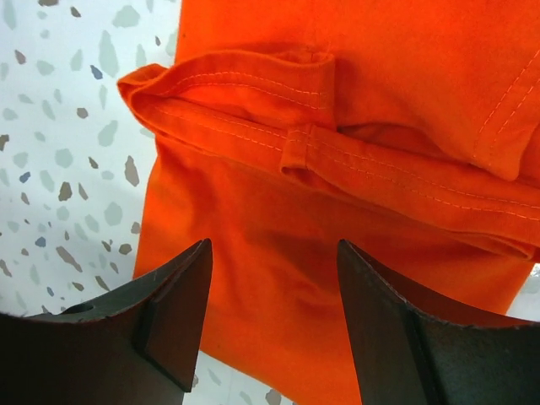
**How far is the orange cloth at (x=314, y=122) beyond where the jaws currently end, along the gripper axis (inches)? Just the number.**
1.4

**Verify: TCP axis passes within 1 inch of the orange cloth.**
nope

